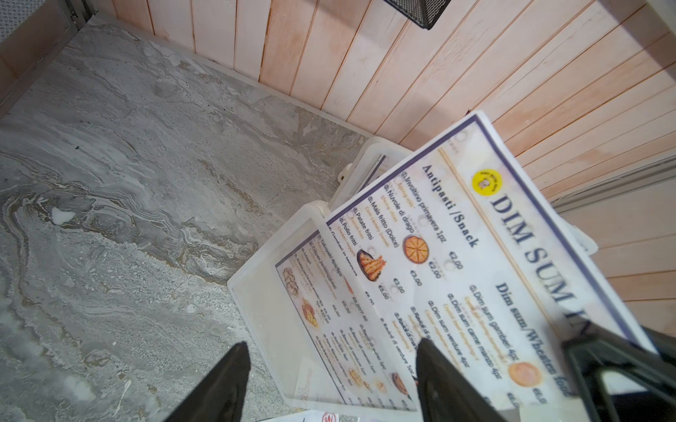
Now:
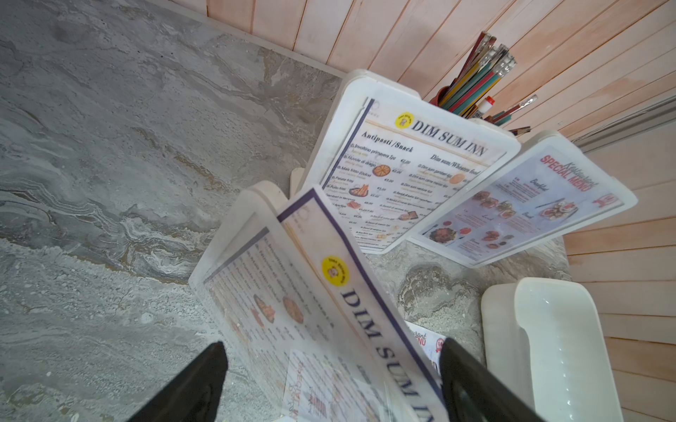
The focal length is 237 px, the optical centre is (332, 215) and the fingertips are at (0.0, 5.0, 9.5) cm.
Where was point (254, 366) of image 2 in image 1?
[272, 362]
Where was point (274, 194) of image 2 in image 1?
[323, 207]
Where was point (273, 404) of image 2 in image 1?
[284, 399]
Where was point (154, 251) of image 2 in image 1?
[203, 255]
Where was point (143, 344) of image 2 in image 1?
[186, 330]
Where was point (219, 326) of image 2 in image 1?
[246, 323]
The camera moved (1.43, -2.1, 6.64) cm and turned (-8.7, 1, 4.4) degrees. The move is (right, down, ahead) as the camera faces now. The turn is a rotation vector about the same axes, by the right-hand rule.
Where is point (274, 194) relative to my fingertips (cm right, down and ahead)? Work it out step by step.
Match in image 1: (323, 207)
Lens distortion: small
Corrected for the turn = (323, 207) rotated by (8.7, -1, -4.4) degrees = (317, 171)
Parallax in x = 317 - 274 = 43 px
Pixels from centre = 317 - 332 = -15 px
Depth = (focal length · move right - pixels from centre · move ahead) / parallax = (237 · 1.43 - (-15) · 6.64) / 43 = (338.91 - (-99.6)) / 43 = 438.51 / 43 = 10.2 cm
Right of the camera = (x - centre x) · depth / focal length = (274 - 332) · 10.2 / 237 = -2.5 cm
Down from the camera = (y - centre y) · depth / focal length = (194 - 215) · 10.2 / 237 = -0.9 cm
Offset = (right, down, depth) - fingertips = (-2.5, -0.9, 10.2) - (0.0, 5.0, 9.5) = (-2.5, -5.9, 0.7) cm
If I closed now, would that point be between the fingertips? no
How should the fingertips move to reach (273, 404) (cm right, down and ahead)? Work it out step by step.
Match in image 1: (284, 399)
Lens distortion: small
Corrected for the turn = (284, 399) rotated by (8.7, -1, -4.4) degrees = (296, 350)
Parallax in y = 350 - 404 = -54 px
Pixels from centre = 350 - 215 = 135 px
Depth = (focal length · move down - pixels from centre · move ahead) / parallax = (237 · (-2.1) - 135 · 6.64) / (-54) = (-497.7 - 896.4) / (-54) = -1394.1 / (-54) = 25.8 cm
Right of the camera ≈ -6.4 cm
Down from the camera ≈ 19.3 cm
Offset = (right, down, depth) - fingertips = (-6.4, 19.3, 25.8) - (0.0, 5.0, 9.5) = (-6.4, 14.3, 16.3) cm
If I closed now, would that point be between the fingertips? no
